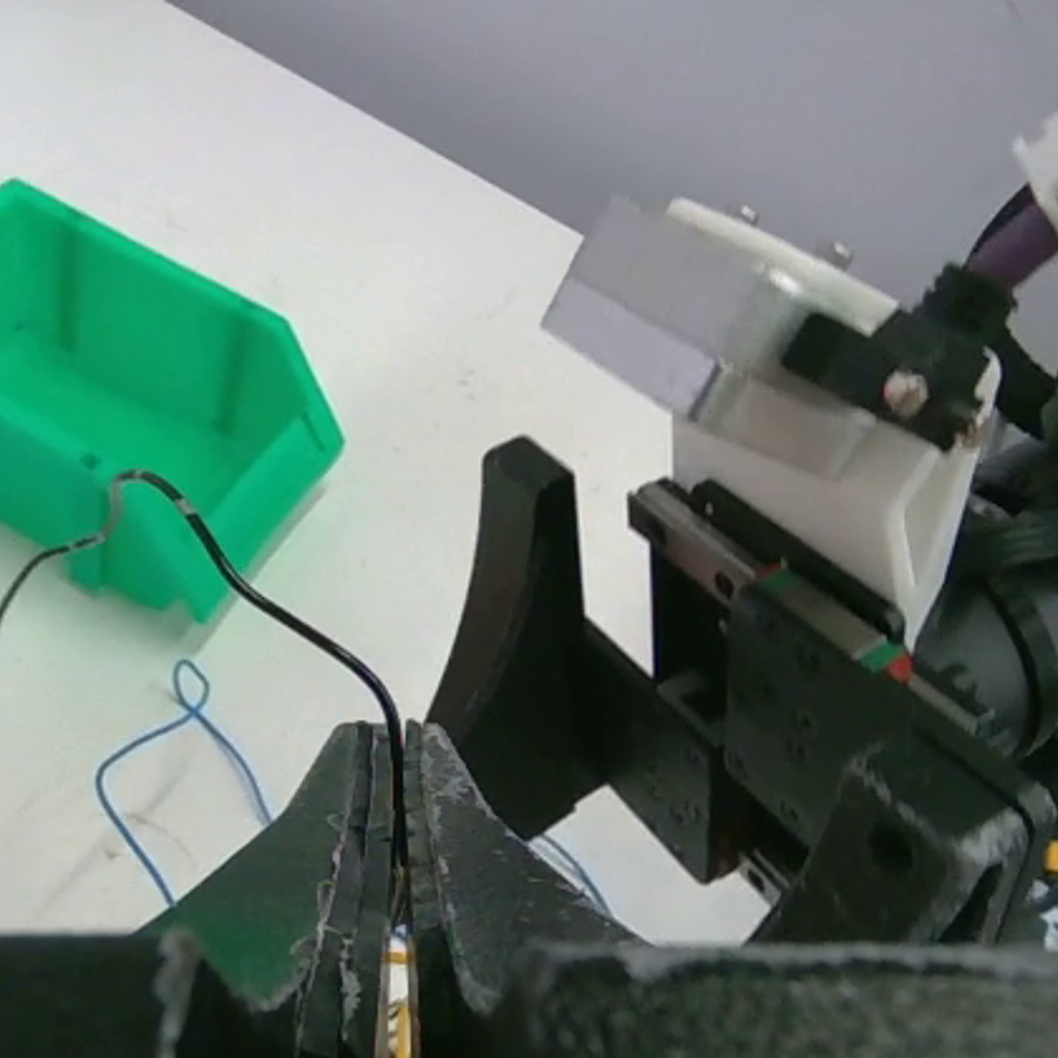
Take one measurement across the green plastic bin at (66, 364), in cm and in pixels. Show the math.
Real size ≈ 13.0 cm
Opposite edges: (3, 520), (145, 248)
Size in the image = √((145 - 3)² + (520 - 248)²) = 307 px
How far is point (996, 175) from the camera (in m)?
0.616
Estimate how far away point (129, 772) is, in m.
0.411
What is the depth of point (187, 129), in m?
0.664
